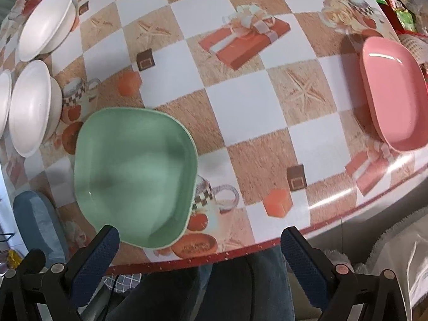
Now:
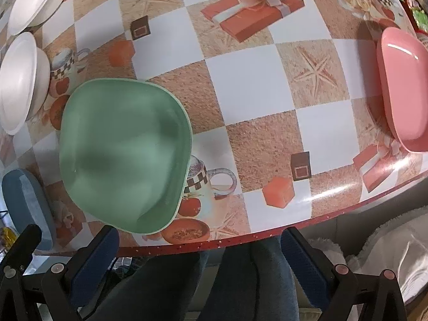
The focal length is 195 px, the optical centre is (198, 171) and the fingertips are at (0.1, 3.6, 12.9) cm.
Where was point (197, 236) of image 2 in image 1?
[205, 249]
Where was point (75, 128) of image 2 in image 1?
[89, 152]
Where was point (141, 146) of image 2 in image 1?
[151, 168]
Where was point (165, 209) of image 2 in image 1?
[175, 225]
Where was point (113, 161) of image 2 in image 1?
[126, 183]
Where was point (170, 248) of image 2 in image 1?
[180, 262]
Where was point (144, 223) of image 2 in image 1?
[155, 239]
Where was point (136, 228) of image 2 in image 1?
[148, 244]
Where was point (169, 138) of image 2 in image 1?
[177, 160]
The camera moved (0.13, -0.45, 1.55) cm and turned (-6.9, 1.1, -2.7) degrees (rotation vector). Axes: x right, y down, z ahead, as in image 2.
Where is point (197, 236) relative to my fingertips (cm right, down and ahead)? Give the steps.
Same point in image 1: (205, 249)
Lens distortion: too large to triangulate
Depth by eye ≈ 15.6 cm
Right of the camera ≈ -0.1 cm
Down from the camera ≈ 5.4 cm
Offset = (right, down, depth) − fingertips = (-0.1, 5.4, 15.6) − (0.1, 3.6, 12.9) = (-0.2, 1.8, 2.7) cm
Would closing now pinch that exact spot? no
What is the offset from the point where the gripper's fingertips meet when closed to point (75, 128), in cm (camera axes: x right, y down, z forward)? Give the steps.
Same point in image 1: (89, 152)
Lens distortion: too large to triangulate
Depth by eye ≈ 14.0 cm
Right of the camera ≈ -10.6 cm
Down from the camera ≈ -3.7 cm
Offset = (right, down, depth) − fingertips = (-10.6, -3.7, 14.0) − (0.1, 3.6, 12.9) = (-10.7, -7.3, 1.1) cm
Would closing now pinch that exact spot? no
